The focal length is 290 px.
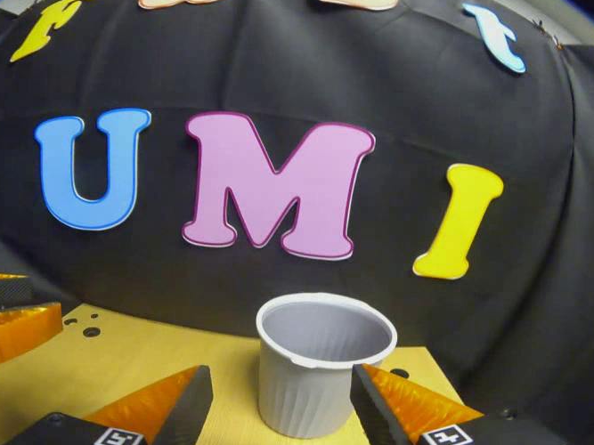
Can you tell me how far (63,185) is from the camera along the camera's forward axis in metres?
0.483

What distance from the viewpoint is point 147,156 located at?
488mm

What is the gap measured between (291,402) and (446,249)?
0.476m

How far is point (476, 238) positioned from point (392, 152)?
0.304 meters

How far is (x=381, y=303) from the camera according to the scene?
62.2 centimetres

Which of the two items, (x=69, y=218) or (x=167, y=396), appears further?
(x=69, y=218)

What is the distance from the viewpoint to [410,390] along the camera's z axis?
102 mm

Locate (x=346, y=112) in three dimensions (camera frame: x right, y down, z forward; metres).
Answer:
(0.093, -0.230, 0.484)

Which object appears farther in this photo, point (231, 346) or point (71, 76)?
point (231, 346)

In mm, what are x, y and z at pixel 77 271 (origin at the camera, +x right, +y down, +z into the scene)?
(-567, 131, 570)

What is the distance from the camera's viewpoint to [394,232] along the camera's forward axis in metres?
0.565

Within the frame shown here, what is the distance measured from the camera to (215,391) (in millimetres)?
461

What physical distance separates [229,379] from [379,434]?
0.537 metres

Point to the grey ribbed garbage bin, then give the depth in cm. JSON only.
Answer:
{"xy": [321, 371], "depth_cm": 30.0}

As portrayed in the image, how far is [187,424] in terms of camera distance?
0.284 feet

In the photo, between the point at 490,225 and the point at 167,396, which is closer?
the point at 167,396

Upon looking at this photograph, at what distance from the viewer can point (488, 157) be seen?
0.512m

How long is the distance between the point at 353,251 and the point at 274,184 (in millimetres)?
223
